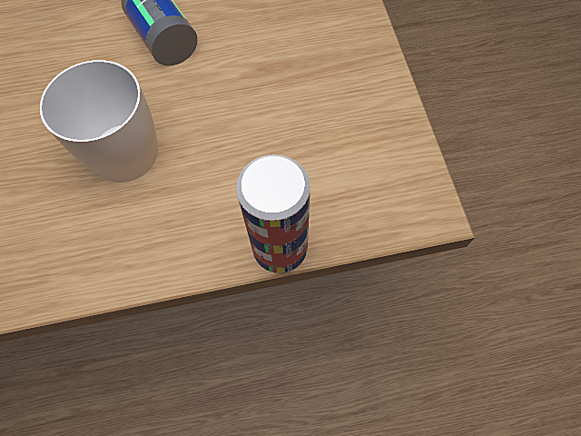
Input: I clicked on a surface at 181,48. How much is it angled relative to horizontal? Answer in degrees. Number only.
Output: 90
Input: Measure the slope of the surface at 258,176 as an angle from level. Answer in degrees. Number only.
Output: 0
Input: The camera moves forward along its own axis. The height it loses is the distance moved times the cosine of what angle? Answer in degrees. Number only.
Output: 24
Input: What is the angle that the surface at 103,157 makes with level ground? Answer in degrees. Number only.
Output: 88
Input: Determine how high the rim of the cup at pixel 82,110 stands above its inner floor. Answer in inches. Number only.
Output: 3.5
